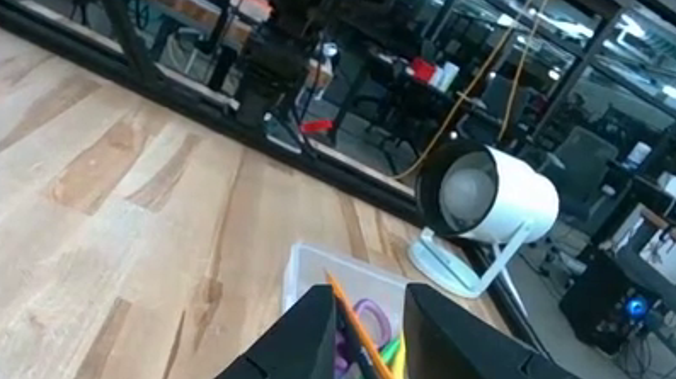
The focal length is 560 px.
I'm the arm. In my wrist camera, how far is the black pen @ [368, 369] above or below where I'm pointing? Answer in centimetres. Use a full sentence.

The up/down offset of the black pen @ [368, 369] from the tool axis, in the tool frame, is 18.0 centimetres down.

How far should the end effector advance along its axis to be level with the black pen @ [368, 369]? Answer in centimetres. Use a full sentence.

In the pointing direction, the distance still to close between the jaws and the black pen @ [368, 369] is 23.2 centimetres.

